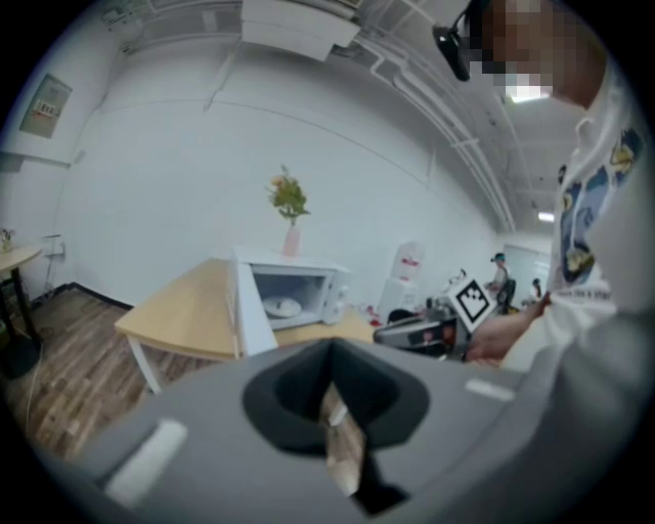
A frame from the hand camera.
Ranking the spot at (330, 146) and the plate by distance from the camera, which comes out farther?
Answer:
The spot at (330, 146)
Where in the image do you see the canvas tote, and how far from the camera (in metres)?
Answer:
Not visible
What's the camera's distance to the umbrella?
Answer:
No umbrella visible
